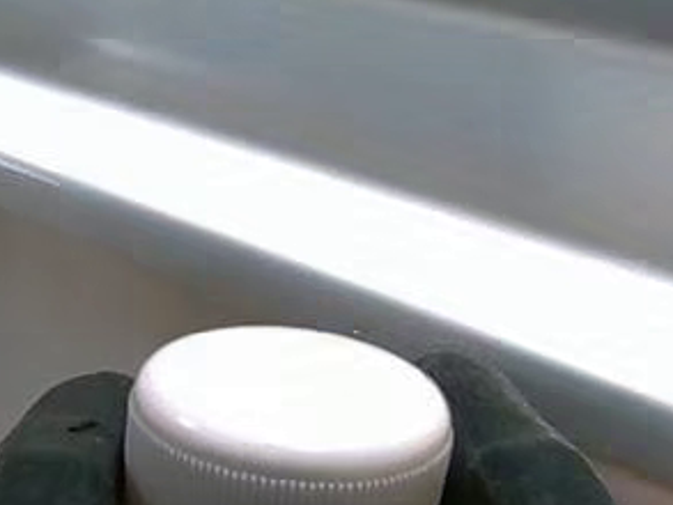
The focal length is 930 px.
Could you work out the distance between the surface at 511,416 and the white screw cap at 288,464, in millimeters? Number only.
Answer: 23
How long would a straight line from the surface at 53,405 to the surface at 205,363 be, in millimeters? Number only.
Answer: 15
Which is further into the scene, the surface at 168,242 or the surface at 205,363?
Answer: surface at 168,242
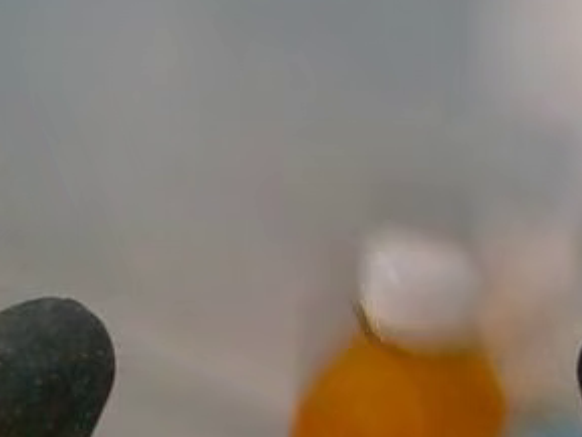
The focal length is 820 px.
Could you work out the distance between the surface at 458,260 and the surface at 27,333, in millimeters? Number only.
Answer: 131
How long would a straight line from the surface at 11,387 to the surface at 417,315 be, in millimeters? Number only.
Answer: 130
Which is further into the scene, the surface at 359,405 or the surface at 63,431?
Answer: surface at 359,405
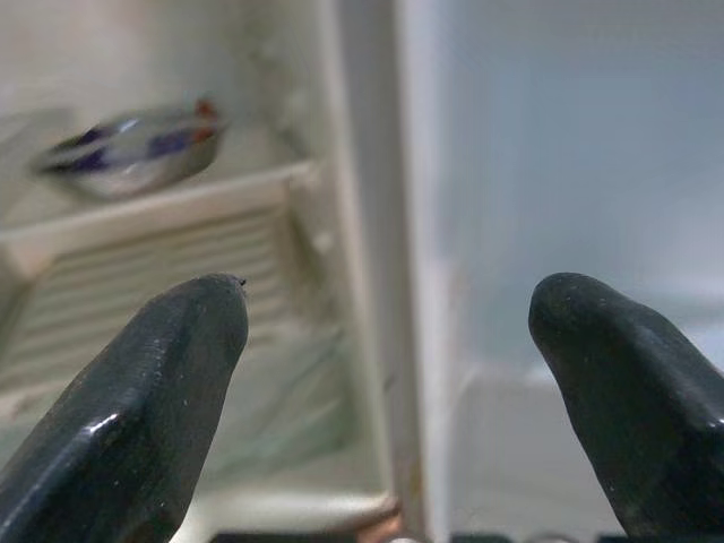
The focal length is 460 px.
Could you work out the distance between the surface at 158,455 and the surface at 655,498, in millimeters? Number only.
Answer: 70
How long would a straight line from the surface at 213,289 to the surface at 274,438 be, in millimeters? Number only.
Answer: 493
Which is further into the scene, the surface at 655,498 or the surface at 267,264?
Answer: surface at 267,264
